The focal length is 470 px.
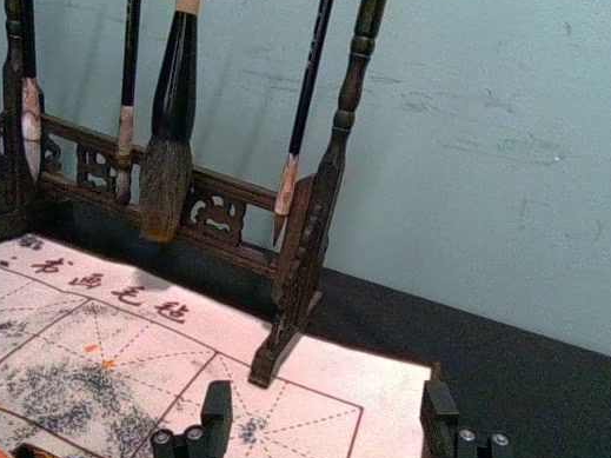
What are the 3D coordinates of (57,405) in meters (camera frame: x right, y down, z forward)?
(-0.130, 0.093, 0.238)

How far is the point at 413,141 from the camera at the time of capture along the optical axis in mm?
391

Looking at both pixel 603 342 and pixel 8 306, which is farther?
pixel 603 342

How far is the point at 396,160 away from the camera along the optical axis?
1.311 ft

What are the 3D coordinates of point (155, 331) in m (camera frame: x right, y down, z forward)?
(-0.099, 0.068, 0.305)

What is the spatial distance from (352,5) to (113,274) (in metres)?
0.282

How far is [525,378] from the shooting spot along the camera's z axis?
341mm

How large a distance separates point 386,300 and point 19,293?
0.283m

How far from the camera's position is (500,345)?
37.4 centimetres

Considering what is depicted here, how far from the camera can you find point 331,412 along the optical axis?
273 millimetres

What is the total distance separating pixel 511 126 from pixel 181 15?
0.258 metres

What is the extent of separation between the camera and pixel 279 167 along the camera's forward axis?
42.8cm

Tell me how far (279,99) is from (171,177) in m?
0.160

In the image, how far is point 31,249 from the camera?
0.366m

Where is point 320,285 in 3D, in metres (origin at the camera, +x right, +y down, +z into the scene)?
(0.013, 0.050, 0.409)

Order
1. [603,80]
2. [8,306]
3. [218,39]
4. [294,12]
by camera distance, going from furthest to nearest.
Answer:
[218,39], [294,12], [603,80], [8,306]

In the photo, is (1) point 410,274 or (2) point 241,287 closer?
(2) point 241,287

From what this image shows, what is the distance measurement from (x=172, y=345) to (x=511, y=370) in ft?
0.820

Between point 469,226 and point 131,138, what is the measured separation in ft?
0.912

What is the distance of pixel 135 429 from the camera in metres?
0.235

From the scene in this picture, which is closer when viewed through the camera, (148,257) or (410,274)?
(148,257)

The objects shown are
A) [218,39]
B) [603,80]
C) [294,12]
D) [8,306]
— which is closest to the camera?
[8,306]

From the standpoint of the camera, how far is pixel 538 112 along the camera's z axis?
36.0cm
